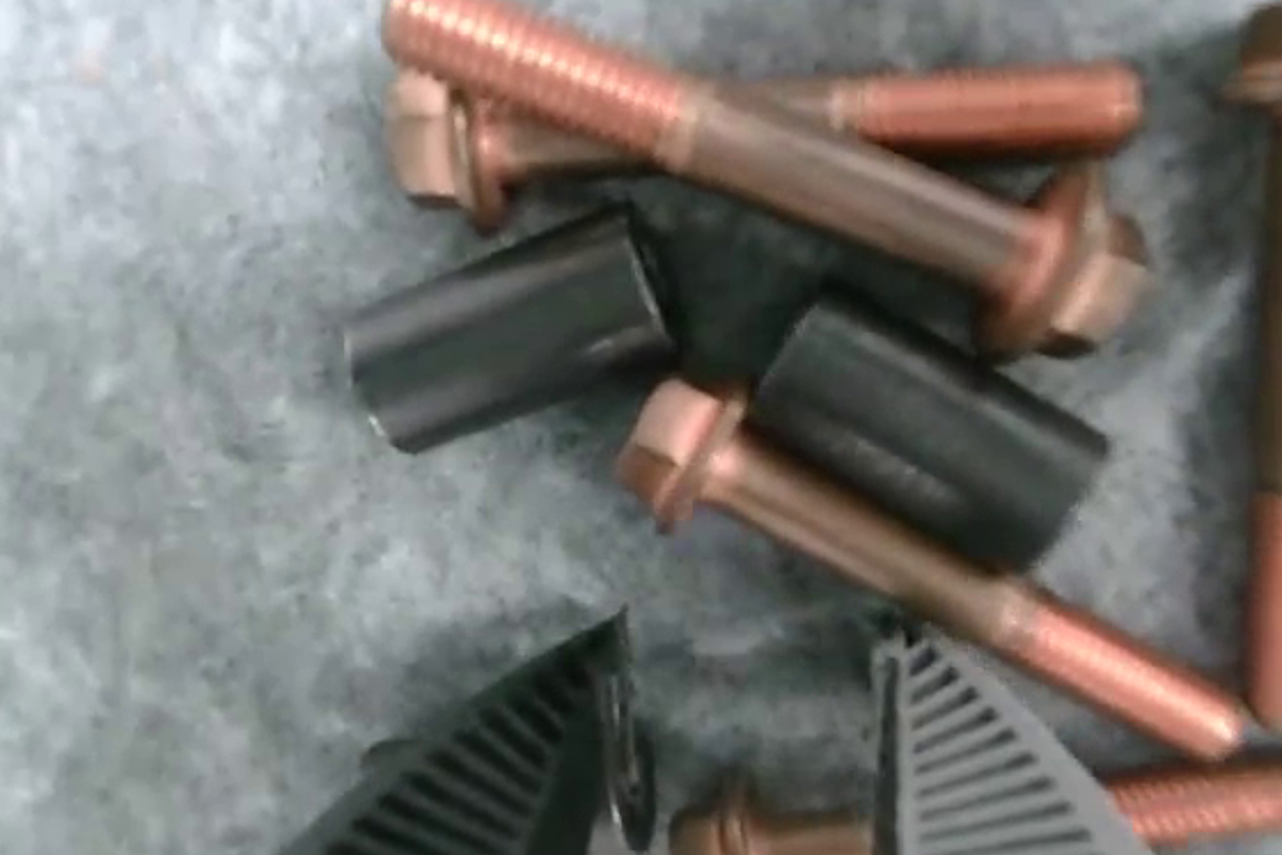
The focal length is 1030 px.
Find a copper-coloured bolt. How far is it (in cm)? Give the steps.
Position in the image: (1058, 267)
Endpoints: (464, 88), (1142, 287)
Size in the image = sqrt((1142 - 464)**2 + (287 - 88)**2) = 707 px
Physical size ~ 6.8 cm
Depth = focal length * physical size / size in the image = 1030 * 6.8 / 707 = 9.9 cm
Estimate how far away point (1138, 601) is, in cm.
11.6
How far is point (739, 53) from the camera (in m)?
0.110
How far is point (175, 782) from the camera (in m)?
0.144
